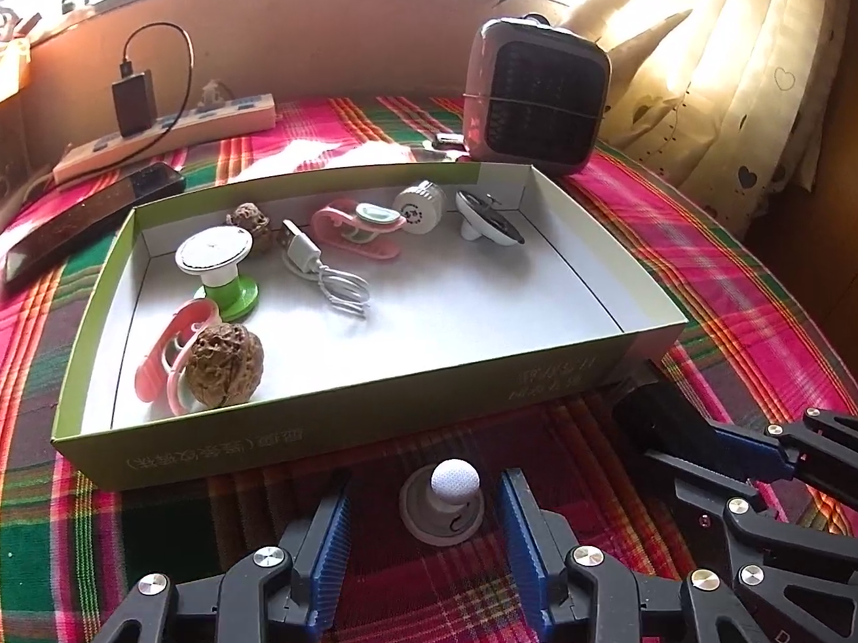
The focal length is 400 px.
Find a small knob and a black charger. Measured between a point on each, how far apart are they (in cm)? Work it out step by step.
Small knob: at (455, 480), depth ≈ 10.0 cm
Black charger: at (133, 101), depth ≈ 24.8 cm
Offset across the image ≈ 42.2 cm
Depth offset = 24.8 − 10.0 = 14.8 cm
Straight-line distance = √(offset across the image² + depth offset²) = √(42.2² + 14.8²) = 44.7 cm
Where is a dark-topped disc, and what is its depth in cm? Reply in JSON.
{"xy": [488, 225], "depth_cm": 19.5}
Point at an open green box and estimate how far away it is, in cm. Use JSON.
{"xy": [309, 428], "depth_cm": 11.4}
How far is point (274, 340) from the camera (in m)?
0.158
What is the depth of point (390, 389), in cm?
11.2
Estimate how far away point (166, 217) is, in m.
0.171
